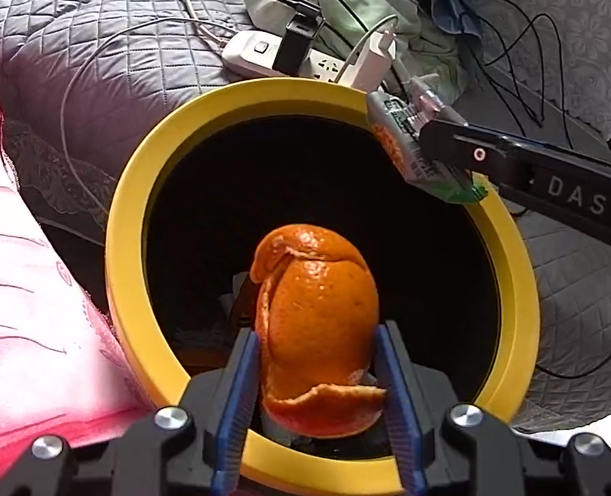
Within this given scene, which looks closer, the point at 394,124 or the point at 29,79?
the point at 394,124

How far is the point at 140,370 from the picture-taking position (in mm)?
163

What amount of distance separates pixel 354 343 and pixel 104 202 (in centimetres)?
44.3

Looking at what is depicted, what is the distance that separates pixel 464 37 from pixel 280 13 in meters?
0.274

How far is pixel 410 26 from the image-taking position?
0.511 metres

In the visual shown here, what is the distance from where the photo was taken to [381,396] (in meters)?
0.102

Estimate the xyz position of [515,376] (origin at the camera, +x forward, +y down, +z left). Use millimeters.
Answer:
(223, 79, -127)

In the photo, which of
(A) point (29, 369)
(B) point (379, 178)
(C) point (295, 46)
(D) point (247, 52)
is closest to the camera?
(A) point (29, 369)

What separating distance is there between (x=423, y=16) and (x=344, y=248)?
0.554 metres

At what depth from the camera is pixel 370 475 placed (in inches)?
6.65

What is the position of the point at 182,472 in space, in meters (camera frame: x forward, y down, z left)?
(0.069, 0.042, 0.023)

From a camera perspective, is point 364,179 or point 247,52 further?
point 247,52

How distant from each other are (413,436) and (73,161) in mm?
485

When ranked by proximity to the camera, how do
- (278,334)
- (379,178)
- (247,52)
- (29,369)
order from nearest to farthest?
(278,334) < (29,369) < (379,178) < (247,52)

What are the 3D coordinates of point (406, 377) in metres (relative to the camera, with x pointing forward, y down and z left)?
(0.092, 0.030, -0.023)

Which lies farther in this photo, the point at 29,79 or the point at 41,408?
the point at 29,79

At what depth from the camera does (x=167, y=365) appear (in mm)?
168

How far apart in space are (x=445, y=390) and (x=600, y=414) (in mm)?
626

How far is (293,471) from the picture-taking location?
16.0cm

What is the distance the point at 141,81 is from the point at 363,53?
236mm

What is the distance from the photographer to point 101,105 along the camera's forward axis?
393 millimetres

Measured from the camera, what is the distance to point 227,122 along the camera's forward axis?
10.28 inches

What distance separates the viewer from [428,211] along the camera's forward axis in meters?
0.327
